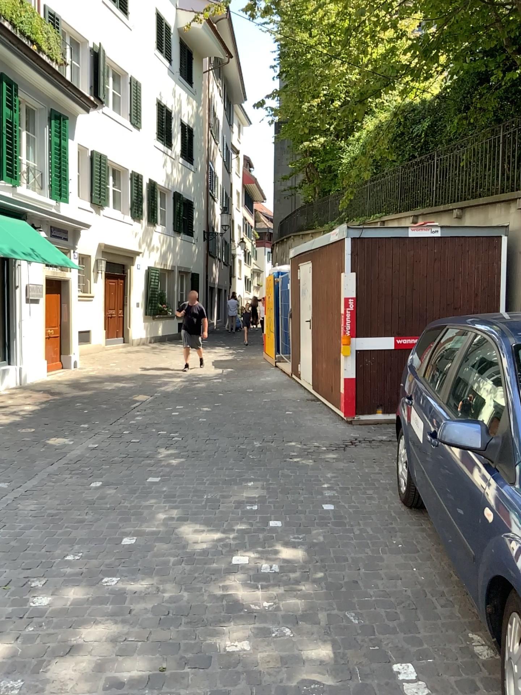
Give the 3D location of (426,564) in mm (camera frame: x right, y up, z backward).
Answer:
(971, -1295, -3430)

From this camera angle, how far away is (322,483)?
4.89 metres

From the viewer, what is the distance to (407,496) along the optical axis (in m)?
4.35

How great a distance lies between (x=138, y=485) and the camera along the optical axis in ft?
16.0

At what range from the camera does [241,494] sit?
4660 mm

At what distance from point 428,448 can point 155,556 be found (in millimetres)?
1793

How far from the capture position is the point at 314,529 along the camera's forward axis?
13.1ft

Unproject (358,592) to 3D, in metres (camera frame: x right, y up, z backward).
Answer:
(0.52, -1.32, -3.12)

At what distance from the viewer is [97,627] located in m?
2.80

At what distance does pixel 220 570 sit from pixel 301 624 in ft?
2.41

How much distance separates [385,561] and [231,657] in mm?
1284

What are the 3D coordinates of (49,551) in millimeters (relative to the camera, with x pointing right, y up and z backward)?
(-1352, -1306, -3689)

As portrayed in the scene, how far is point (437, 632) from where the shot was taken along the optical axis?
2.71 m

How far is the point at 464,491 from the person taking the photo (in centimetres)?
248

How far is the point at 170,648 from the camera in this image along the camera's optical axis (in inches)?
103
